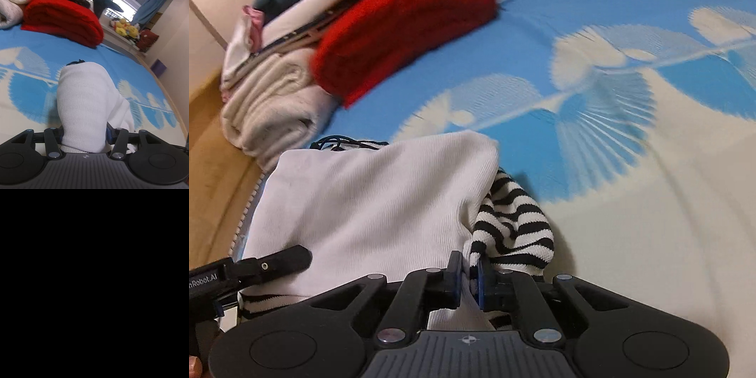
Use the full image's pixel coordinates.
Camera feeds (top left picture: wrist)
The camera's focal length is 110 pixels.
Query: Give me the depth of the bedspread at pixel (16, 90).
Result: 25.1 centimeters
Query: What's the front-to-back distance from the spot at (56, 82) to the red sweater at pixel (63, 21), relative to the camera?
Result: 18.3 centimeters
Query: What distance separates the spot at (81, 37) from the camera?
Result: 66.9 centimeters
Query: camera to the spot at (131, 44) distance pls
Result: 133.7 centimeters
Query: How long would a straight line from the spot at (56, 82) to the bedspread at pixel (16, 90) be?
Result: 14.2 centimeters
Query: The spot at (104, 44) and the spot at (172, 81): which of them is farther from the lens?
Result: The spot at (172, 81)
